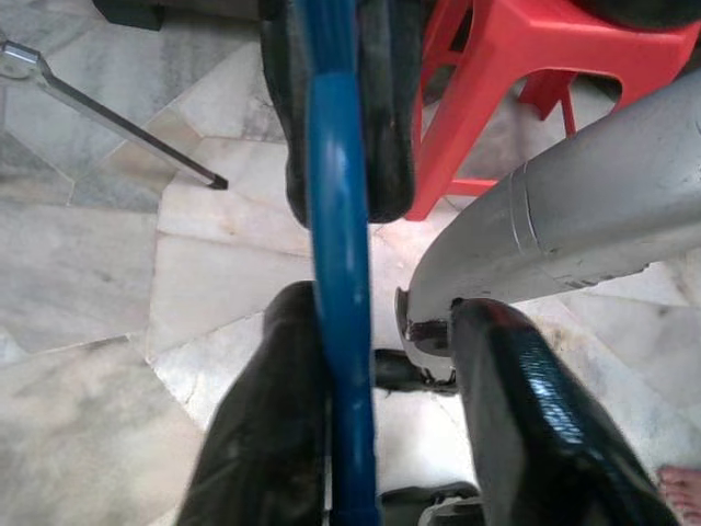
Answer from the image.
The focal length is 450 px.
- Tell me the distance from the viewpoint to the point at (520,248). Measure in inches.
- 11.4 inches
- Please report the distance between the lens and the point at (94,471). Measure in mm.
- 694 millimetres
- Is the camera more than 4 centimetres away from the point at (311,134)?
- yes
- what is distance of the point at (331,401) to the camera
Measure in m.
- 0.075 metres
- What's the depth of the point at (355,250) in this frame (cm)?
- 7.3 centimetres
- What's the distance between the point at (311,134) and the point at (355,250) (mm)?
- 20 millimetres
